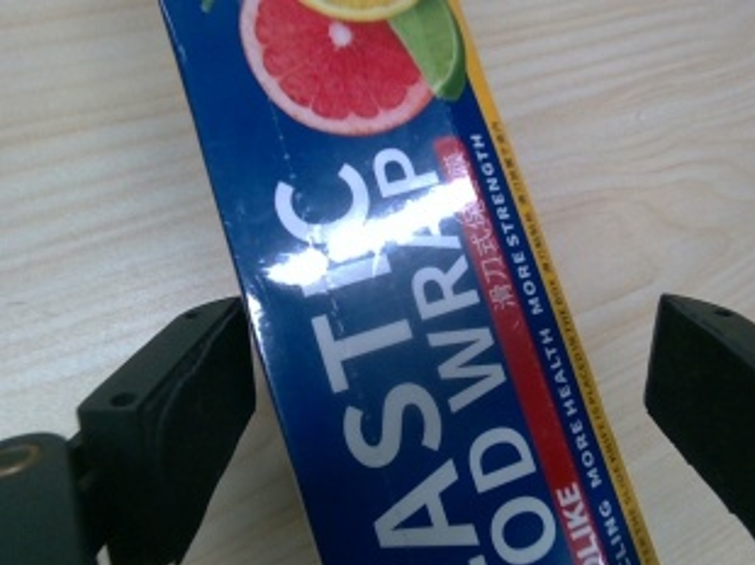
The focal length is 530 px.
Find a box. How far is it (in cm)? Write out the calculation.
Position in the image: (420, 366)
Edge pixels: (256, 336), (540, 251)
Span in pixels = sqrt((540 - 256)**2 + (336 - 251)**2) = 296 px
Actual span ~ 4.7 cm
Distance = focal length * actual span / span in pixels = 530 * 4.7 / 296 = 8.4 cm
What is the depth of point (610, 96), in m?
0.163
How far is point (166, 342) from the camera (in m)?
0.077
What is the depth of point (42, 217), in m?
0.117
